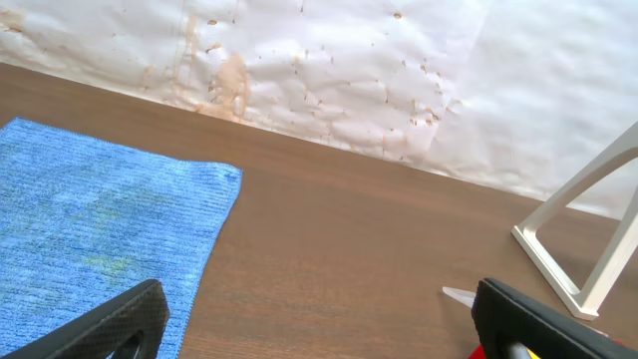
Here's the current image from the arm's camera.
Is the target, the cloth located at [90, 229], left or right of where the fingers are?
left
Along the approach direction, how far is the cloth located at [90, 229] past the fingertips, in mm? A rough figure will do.
168 millimeters
